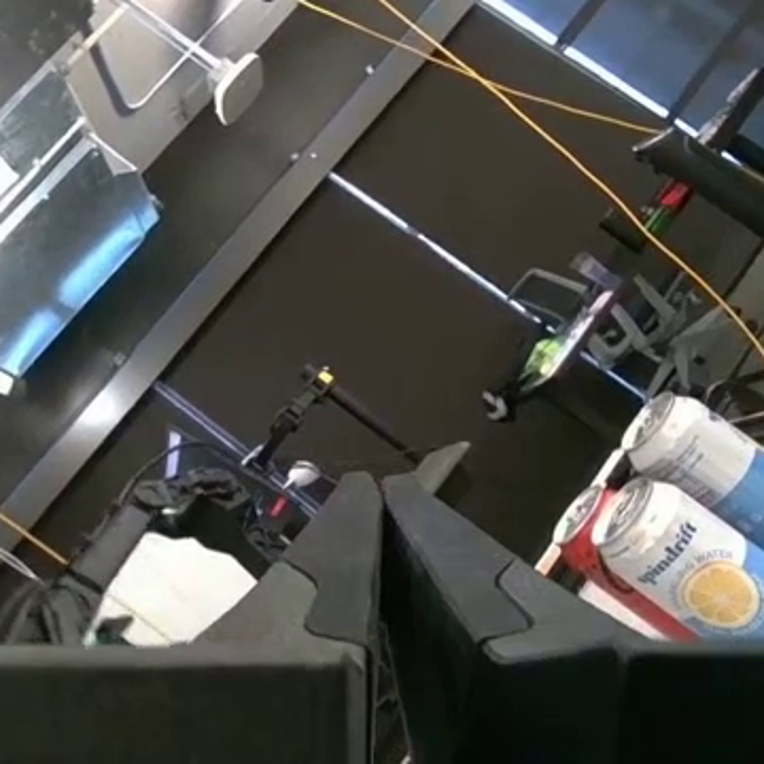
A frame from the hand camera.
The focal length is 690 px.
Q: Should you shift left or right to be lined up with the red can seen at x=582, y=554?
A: Right
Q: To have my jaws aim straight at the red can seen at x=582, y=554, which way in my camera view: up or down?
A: Down
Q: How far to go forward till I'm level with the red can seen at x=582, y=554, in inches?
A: Approx. 12.4 inches
